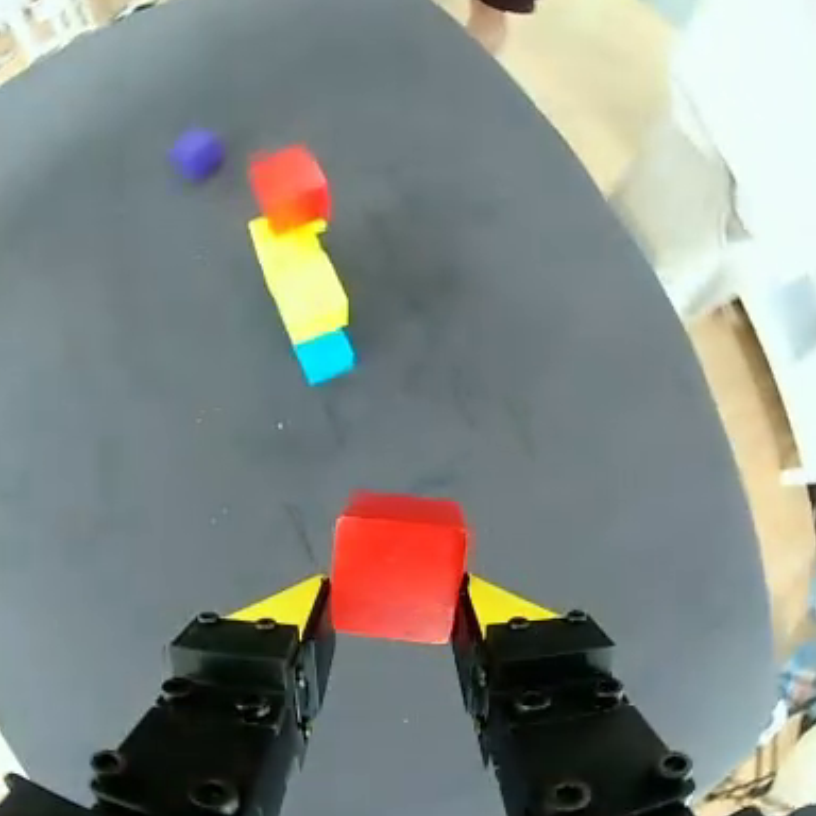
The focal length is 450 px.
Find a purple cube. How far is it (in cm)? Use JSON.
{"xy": [198, 151], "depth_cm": 28.1}
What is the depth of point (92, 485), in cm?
25.0
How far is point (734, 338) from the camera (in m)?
1.227
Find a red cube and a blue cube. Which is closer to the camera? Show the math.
Red cube: at (398, 545), depth ≈ 9.3 cm
Blue cube: at (326, 358), depth ≈ 26.0 cm
Compare the depths: 9.3 < 26.0
Closer to the camera: red cube
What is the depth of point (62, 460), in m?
0.250
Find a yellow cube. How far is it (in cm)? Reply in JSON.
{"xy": [307, 294], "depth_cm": 20.2}
